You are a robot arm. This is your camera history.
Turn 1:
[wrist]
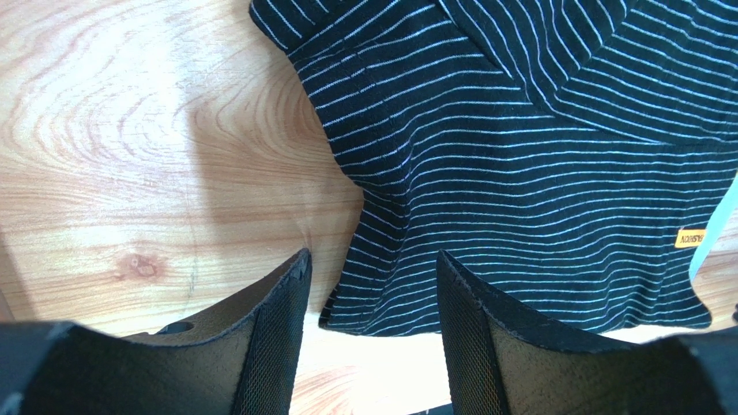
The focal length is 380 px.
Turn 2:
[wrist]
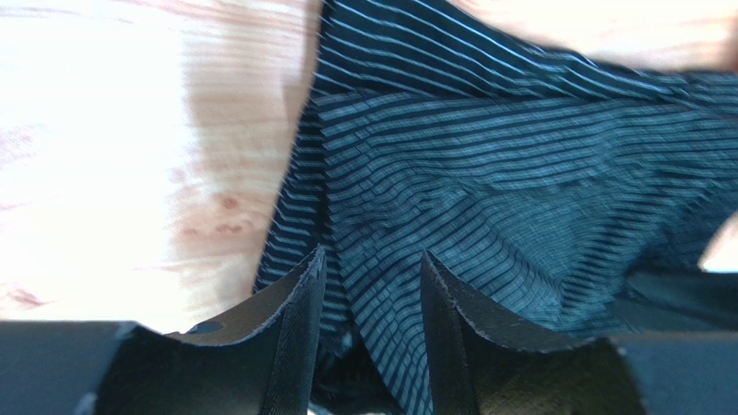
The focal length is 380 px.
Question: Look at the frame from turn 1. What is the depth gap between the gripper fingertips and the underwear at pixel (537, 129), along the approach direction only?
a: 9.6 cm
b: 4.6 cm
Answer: b

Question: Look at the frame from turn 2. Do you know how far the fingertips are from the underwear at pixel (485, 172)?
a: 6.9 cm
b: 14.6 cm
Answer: a

